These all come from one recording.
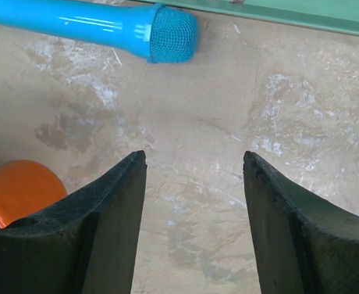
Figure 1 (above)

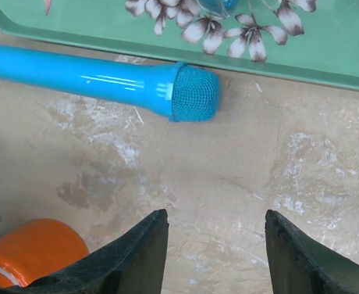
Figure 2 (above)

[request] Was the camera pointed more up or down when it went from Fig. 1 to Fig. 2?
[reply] Up
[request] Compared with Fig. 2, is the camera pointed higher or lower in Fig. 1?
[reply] Lower
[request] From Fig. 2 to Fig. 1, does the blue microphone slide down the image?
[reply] No
